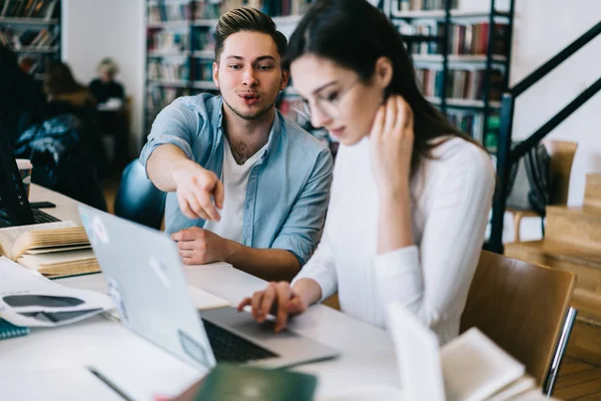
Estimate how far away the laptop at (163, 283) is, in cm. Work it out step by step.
Opposite edges: (78, 205), (313, 362)
Actual size ≈ 40.4 cm
Size in the image = √((313 - 78)² + (362 - 205)²) = 283 px
Focal length ≈ 730 px
Distance from the camera = focal length · actual size / size in the image = 730 · 40.4 / 283 = 104.2 cm
